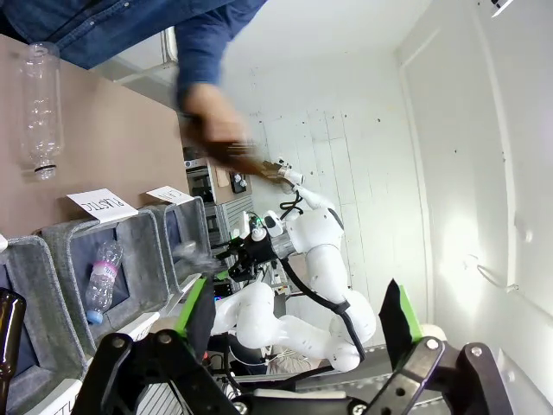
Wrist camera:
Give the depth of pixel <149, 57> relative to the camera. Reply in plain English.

Pixel <149, 57> sits 7.4 ft from the camera.

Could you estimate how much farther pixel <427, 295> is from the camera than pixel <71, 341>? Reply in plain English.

From the viewpoint, pixel <427, 295> is farther than pixel <71, 341> by approximately 8.8 ft.

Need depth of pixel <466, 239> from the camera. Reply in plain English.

Along the camera's viewing axis, pixel <466, 239> is 7.0 ft out.

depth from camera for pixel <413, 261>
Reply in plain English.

In this image, the depth of pixel <413, 261> is roughly 10.0 ft.

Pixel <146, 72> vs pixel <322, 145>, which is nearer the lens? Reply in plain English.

Weighing pixel <146, 72> against pixel <322, 145> for camera distance, the nearer is pixel <146, 72>.

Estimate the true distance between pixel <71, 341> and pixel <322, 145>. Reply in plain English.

The distance of pixel <71, 341> from pixel <322, 145> is about 9.9 ft.

